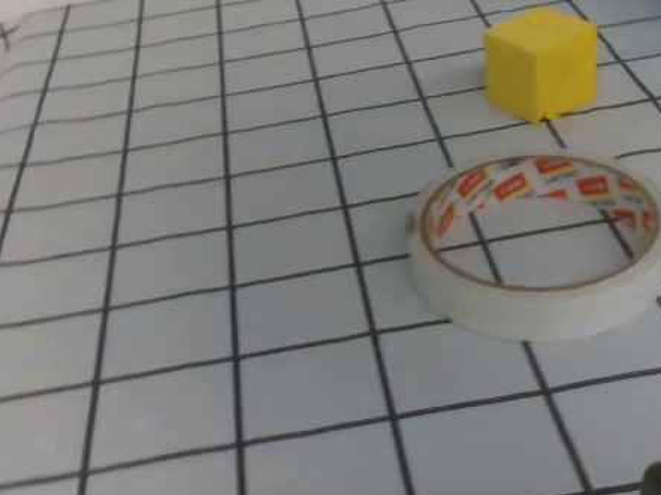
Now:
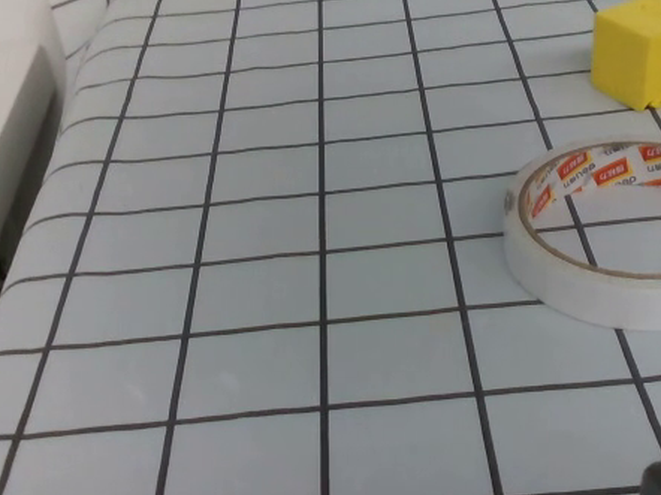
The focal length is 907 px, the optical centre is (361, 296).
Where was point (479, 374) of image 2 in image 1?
[392, 398]
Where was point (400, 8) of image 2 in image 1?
[299, 36]
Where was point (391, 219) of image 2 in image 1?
[299, 248]
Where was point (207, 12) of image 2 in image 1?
[106, 52]
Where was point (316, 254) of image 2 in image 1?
[226, 290]
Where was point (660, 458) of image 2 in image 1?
[572, 466]
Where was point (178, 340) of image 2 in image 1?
[89, 387]
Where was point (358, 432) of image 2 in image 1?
[274, 467]
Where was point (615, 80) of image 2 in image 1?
[510, 95]
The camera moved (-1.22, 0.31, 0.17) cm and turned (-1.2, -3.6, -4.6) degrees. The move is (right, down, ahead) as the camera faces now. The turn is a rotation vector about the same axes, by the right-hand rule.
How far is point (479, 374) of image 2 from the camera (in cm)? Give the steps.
Match in image 1: (392, 398)
Lens distortion: small
With the camera's turn undone = (392, 398) rotated by (1.2, 3.6, 4.6) degrees = (442, 384)
Disparity in x = 442 - 479 = -37 px
Pixels from centre = 442 - 361 = 81 px
Depth = (focal length × move right - pixels from centre × move ahead) / disparity = (907 × (-1.22) - 81 × 0.17) / (-37) = (-1106.54 - 13.77) / (-37) = -1120.31 / (-37) = 30.3 cm
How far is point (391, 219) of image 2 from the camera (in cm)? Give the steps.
Match in image 1: (299, 248)
Lens distortion: small
With the camera's turn undone = (299, 248) rotated by (1.2, 3.6, 4.6) degrees = (361, 227)
Disparity in x = 361 - 391 = -30 px
Pixels from centre = 361 - 361 = 0 px
Depth = (focal length × move right - pixels from centre × move ahead) / disparity = (907 × (-1.22) - 0 × 0.17) / (-30) = (-1106.54 - 0) / (-30) = -1106.54 / (-30) = 36.9 cm
